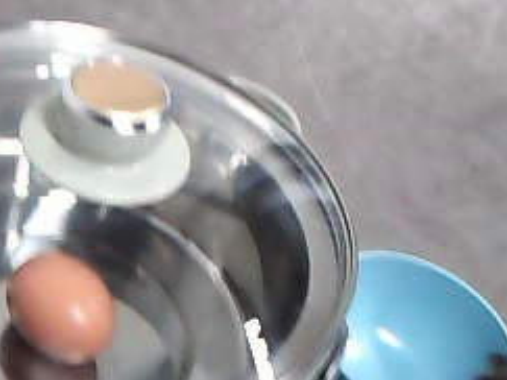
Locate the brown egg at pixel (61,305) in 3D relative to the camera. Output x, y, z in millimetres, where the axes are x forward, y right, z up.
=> (424, -75, -48)
